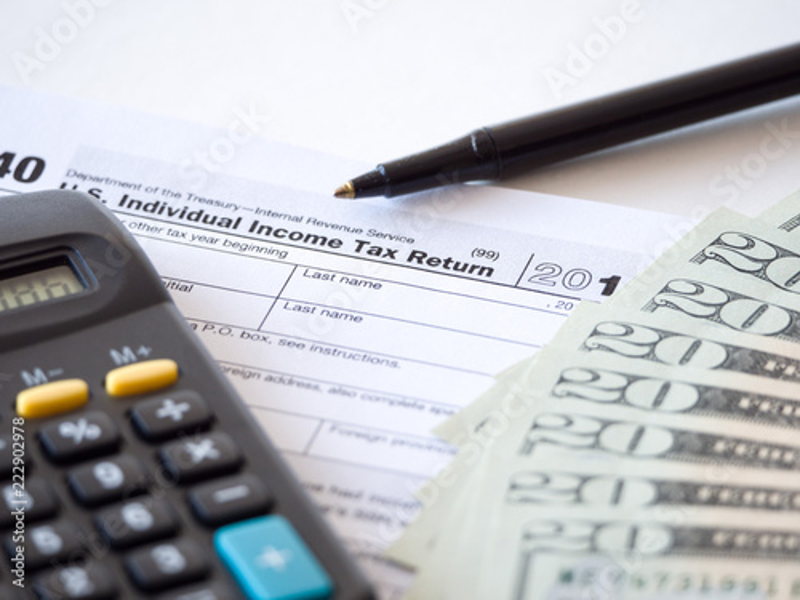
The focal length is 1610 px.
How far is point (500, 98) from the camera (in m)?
0.316
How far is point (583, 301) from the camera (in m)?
0.260
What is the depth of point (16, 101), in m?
0.306
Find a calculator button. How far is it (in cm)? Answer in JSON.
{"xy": [167, 565], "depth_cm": 20.2}
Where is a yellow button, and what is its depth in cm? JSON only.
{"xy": [141, 376], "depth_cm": 22.6}
